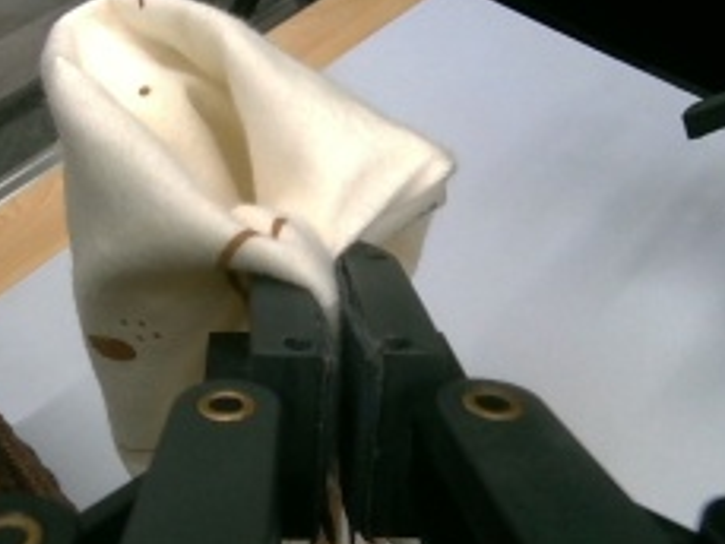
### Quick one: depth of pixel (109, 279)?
12.1 cm, roughly.

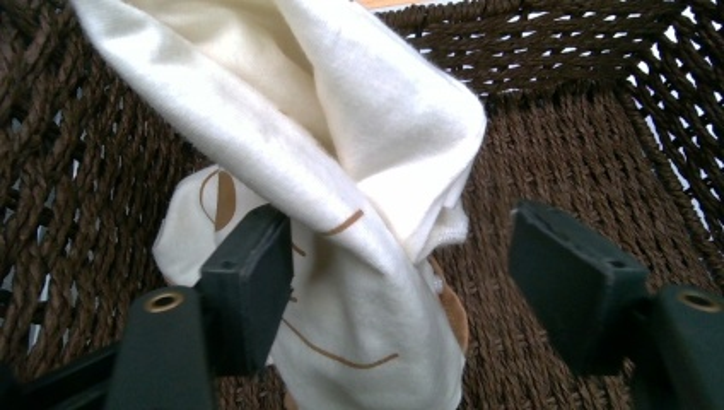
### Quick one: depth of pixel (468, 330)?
15.2 cm, roughly.

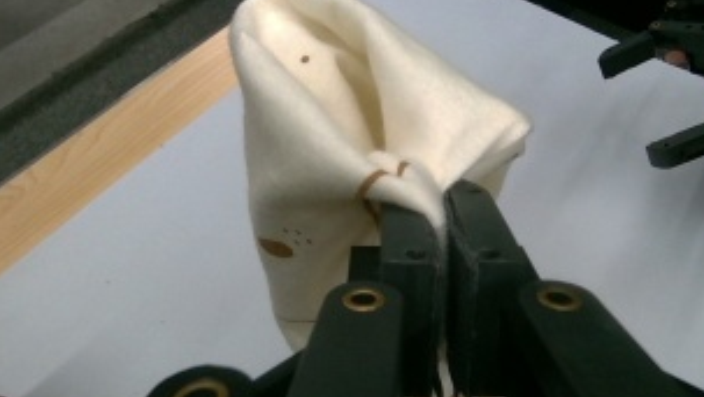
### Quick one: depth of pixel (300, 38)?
12.8 cm, roughly.

